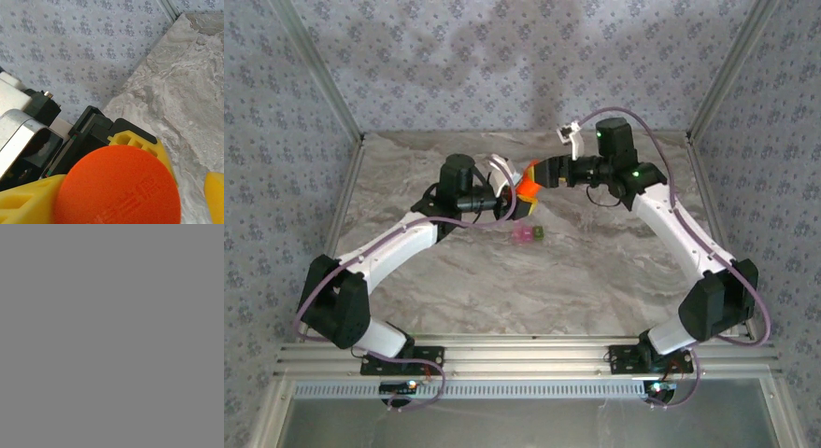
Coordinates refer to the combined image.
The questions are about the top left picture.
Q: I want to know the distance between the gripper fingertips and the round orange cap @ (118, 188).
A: 0.020 metres
